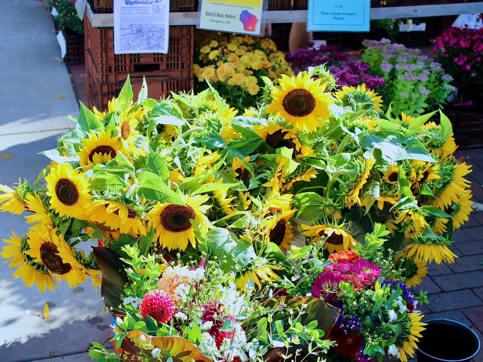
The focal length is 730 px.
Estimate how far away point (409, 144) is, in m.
1.834
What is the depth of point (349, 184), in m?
1.798
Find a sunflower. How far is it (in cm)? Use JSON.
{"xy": [301, 101], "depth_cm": 177.7}
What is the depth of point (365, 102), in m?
2.052
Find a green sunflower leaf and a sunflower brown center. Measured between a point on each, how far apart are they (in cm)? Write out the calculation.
Green sunflower leaf: at (157, 189), depth ≈ 152.8 cm
Sunflower brown center: at (177, 217), depth ≈ 158.4 cm
Difference across the image ≈ 7.3 cm
Depth difference = 158.4 − 152.8 = 5.6 cm
Straight-line distance = √(difference across the image² + depth difference²) = √(7.3² + 5.6²) = 9.2 cm
